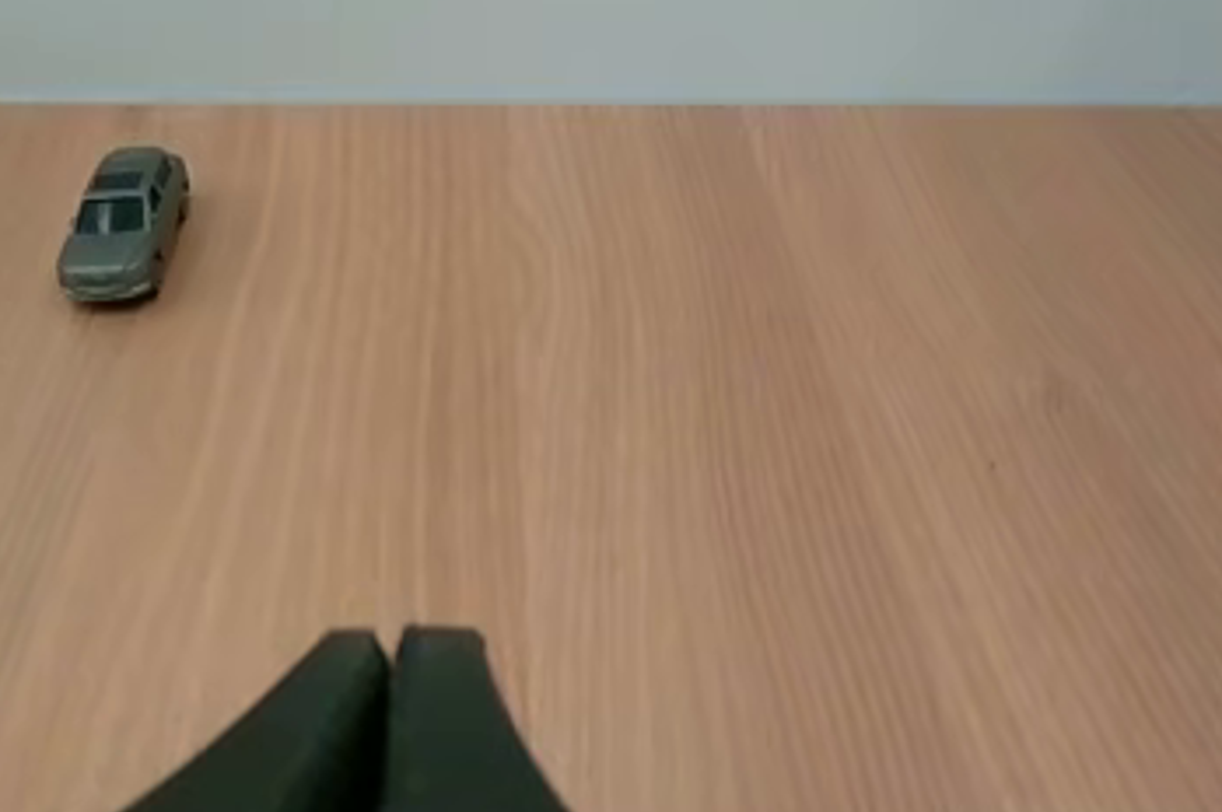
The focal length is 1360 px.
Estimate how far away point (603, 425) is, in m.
0.340
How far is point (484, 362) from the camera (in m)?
0.361
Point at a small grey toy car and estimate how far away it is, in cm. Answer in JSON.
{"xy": [117, 246], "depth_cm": 37.2}
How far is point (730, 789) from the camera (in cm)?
25.5
